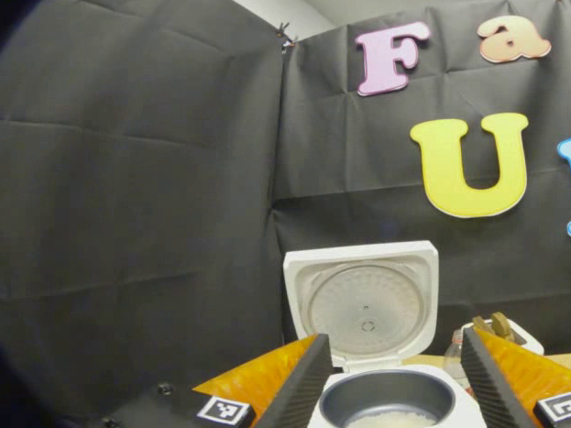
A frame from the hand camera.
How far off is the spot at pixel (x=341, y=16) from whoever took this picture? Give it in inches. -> 102.5
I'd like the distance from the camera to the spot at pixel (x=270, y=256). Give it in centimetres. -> 112.4
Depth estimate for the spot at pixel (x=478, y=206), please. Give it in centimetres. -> 68.3
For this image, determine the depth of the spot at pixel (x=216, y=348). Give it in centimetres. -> 88.2
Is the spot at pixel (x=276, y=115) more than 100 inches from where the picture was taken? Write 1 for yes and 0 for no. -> 0
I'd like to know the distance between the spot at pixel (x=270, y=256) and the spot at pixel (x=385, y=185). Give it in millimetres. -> 530
